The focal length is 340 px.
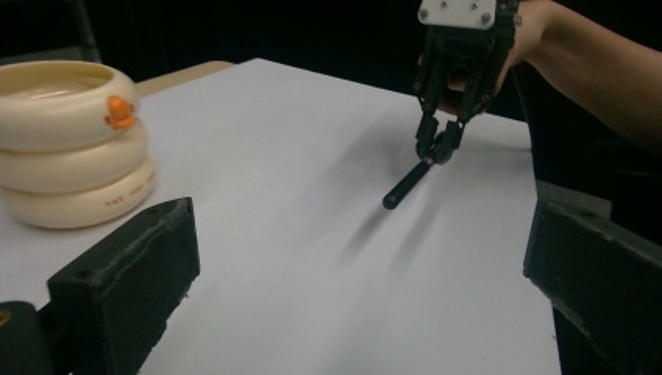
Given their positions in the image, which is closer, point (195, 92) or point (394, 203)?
point (394, 203)

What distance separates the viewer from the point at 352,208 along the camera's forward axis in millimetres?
312

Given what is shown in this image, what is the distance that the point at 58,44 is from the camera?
1.459 metres

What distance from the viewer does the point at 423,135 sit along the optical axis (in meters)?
0.314

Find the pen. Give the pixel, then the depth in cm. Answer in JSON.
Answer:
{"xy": [406, 186], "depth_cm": 26.2}

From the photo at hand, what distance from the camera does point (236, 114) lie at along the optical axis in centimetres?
44.5

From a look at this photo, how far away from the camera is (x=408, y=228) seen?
0.298 metres

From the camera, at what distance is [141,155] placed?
266 millimetres

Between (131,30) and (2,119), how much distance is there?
1.956 m

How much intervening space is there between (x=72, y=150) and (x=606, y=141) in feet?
1.816

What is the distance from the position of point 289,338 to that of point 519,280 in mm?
183

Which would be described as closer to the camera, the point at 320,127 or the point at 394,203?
the point at 394,203

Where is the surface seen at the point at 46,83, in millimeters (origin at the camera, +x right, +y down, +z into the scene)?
(-221, -81, 261)

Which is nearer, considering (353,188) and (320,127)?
(353,188)

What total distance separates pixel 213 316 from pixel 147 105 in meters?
0.341

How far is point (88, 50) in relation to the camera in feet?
4.950

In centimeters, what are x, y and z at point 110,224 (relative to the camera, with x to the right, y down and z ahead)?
(-17.2, 2.8, 26.2)

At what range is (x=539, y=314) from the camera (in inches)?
9.40
